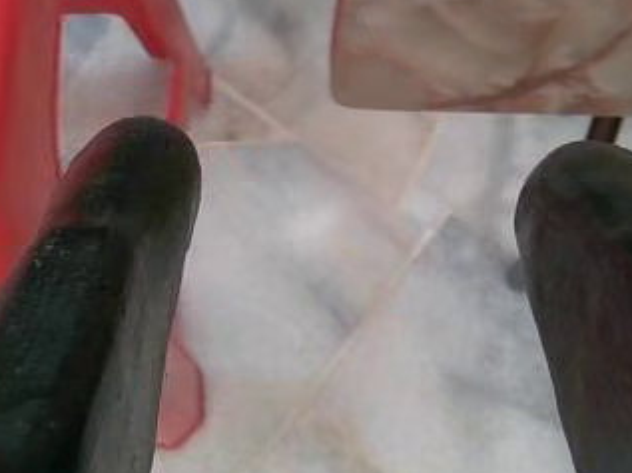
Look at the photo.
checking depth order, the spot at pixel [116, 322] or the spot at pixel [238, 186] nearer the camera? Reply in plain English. That's the spot at pixel [116, 322].
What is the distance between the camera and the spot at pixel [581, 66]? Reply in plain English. Around 0.434 m.
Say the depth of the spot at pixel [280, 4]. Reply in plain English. Somewhere near 0.763 m.
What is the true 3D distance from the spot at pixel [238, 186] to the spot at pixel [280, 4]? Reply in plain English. Around 0.189 m, point to point.
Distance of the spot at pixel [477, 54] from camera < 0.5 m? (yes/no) yes
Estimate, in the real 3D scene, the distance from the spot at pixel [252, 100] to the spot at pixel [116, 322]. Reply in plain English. 0.690 m
